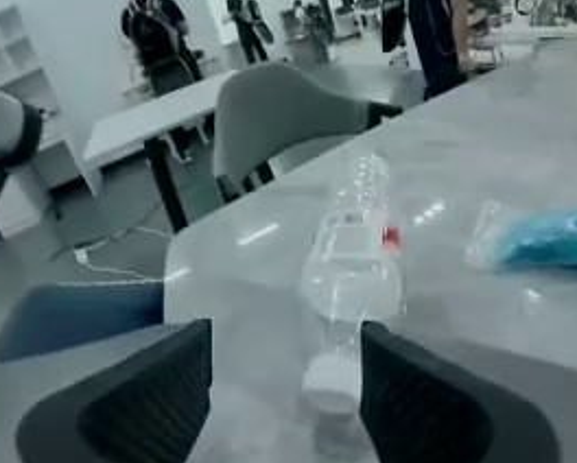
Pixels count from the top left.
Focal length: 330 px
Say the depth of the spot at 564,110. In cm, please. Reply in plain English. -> About 36.1 centimetres from the camera.
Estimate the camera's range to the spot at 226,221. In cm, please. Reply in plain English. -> That's 39.1 centimetres.
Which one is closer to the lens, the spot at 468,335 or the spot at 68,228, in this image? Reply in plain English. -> The closer one is the spot at 468,335.
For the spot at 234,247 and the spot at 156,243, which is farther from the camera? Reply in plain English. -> Probably the spot at 156,243.
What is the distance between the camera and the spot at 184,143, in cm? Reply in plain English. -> Depth: 299.5 centimetres.
